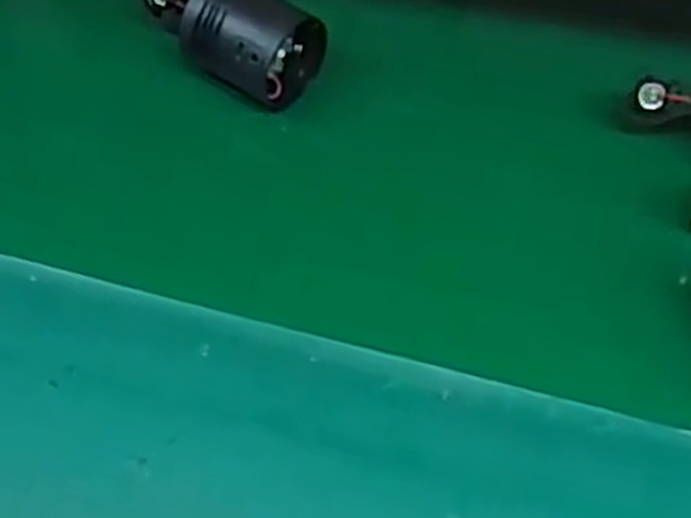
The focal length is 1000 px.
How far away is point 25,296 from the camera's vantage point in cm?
49.1

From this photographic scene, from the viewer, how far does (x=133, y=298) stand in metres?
0.495

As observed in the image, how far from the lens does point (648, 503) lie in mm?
424

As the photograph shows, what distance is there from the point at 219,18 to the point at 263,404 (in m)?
0.222

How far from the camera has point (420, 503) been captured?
428mm

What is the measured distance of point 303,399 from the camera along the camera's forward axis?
0.459 m

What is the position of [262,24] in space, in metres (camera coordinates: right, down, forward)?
(-0.046, -0.129, 0.548)

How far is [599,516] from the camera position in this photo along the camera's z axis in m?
0.422

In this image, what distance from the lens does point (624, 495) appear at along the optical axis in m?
0.425

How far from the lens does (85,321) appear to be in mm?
485

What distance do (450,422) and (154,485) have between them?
134 mm

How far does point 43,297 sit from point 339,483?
17.7 centimetres

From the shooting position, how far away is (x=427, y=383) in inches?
18.24

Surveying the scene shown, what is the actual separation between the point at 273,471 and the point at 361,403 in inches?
2.04

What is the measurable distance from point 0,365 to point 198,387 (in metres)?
0.099

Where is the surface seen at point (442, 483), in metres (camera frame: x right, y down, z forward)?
(0.041, 0.096, 0.434)

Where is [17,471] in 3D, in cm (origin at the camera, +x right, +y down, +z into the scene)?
(-14.7, 9.5, 43.7)

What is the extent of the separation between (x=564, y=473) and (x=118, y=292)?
0.748 feet
